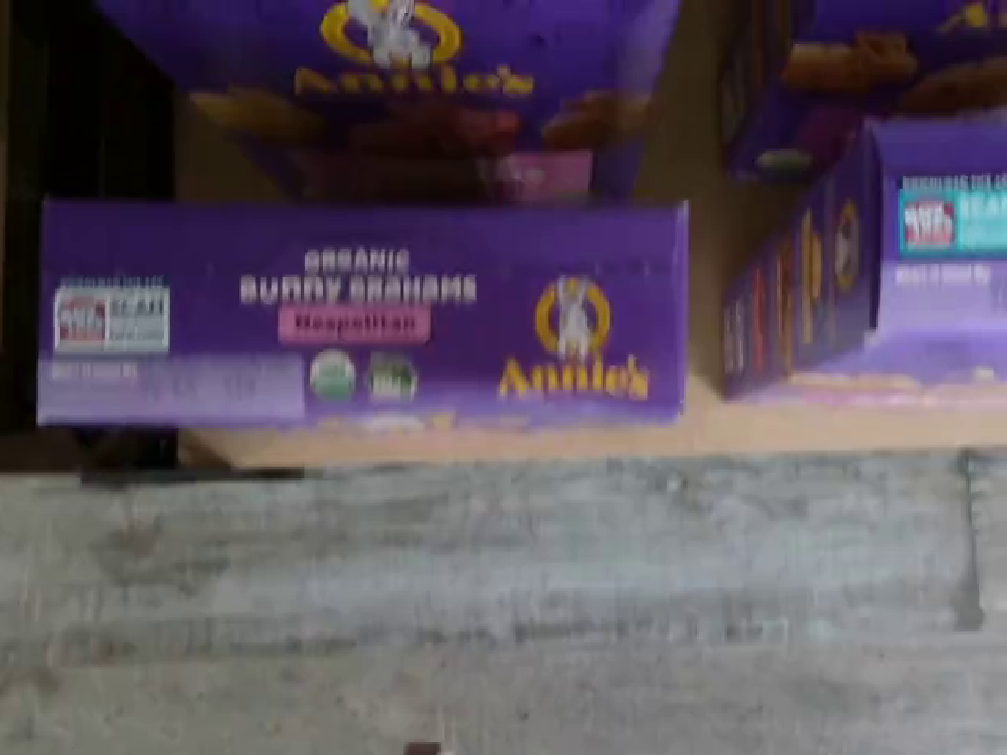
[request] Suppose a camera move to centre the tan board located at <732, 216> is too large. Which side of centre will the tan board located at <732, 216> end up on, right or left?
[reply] Left.
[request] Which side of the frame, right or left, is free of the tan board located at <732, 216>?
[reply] Left.
